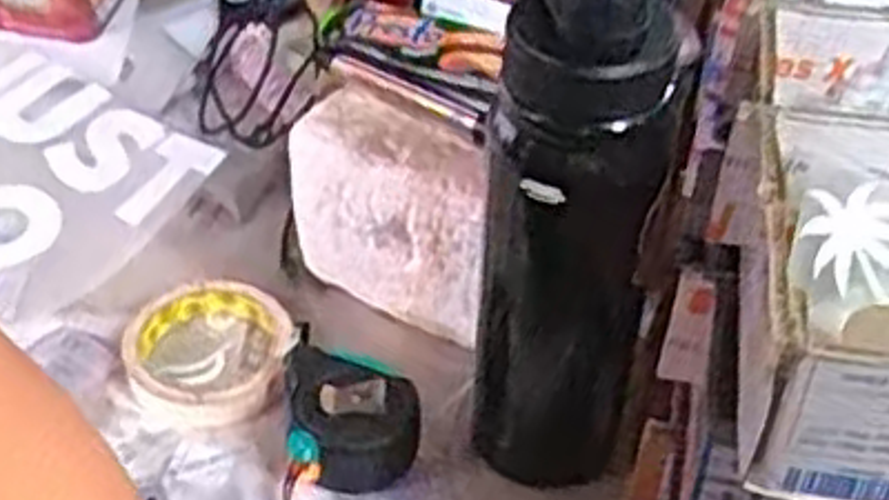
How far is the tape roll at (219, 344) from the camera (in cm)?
70.1
